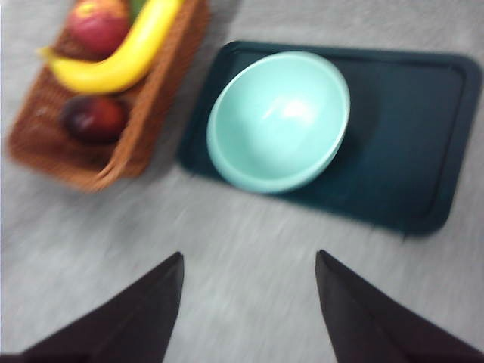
The hand-frame displacement from the fingertips to the red fruit near [99, 23] is 7 inches to the left, 4 inches up and 13 inches forward.
In this image, the plum near [94, 118] sits on the gripper's left.
Aiming the tool tip at the banana near [122, 61] without moving forward requires 6 inches to the left and 2 inches up.
For the fingertips to be even with the plum near [94, 118], the arm must advance 10 inches.
Moving straight along its axis, the tool tip reaches the level of the banana near [122, 61] after 12 inches.
